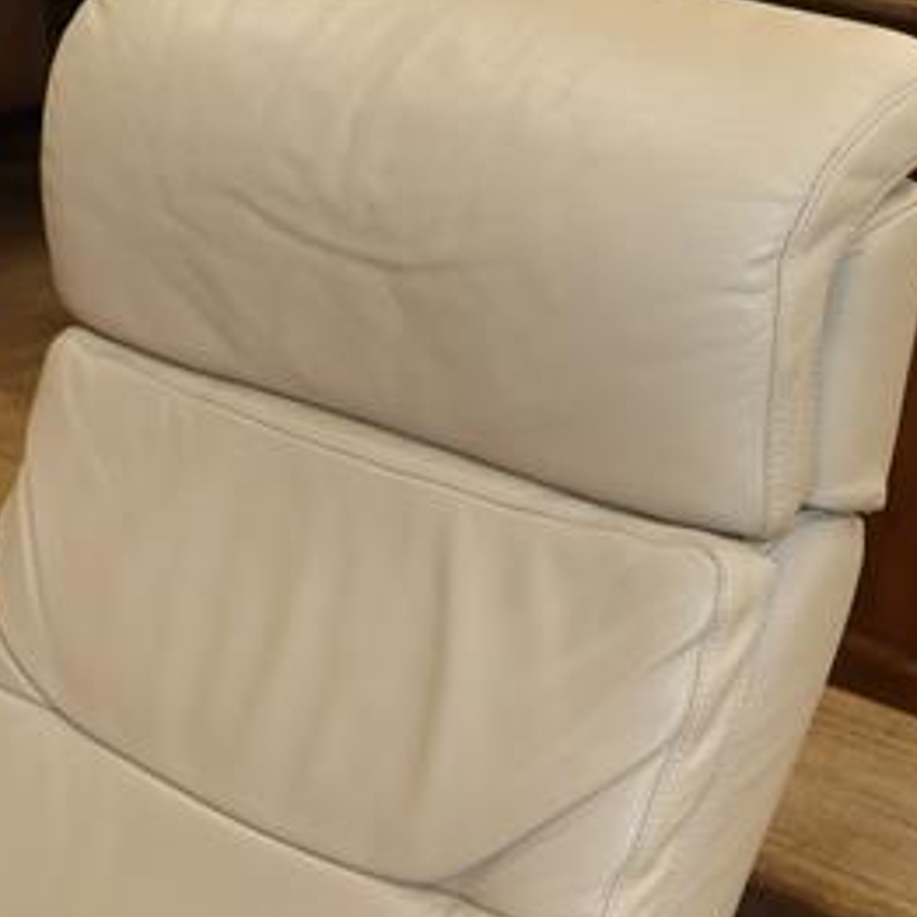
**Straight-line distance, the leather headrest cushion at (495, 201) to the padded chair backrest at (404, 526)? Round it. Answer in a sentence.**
As the crow flies, the leather headrest cushion at (495, 201) to the padded chair backrest at (404, 526) is 0.2 meters.

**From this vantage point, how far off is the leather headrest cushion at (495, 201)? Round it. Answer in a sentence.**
Seen from the camera, the leather headrest cushion at (495, 201) lies at a depth of 2.0 meters.

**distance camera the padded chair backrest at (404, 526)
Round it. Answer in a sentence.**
The scene depth at the padded chair backrest at (404, 526) is 2.1 meters.

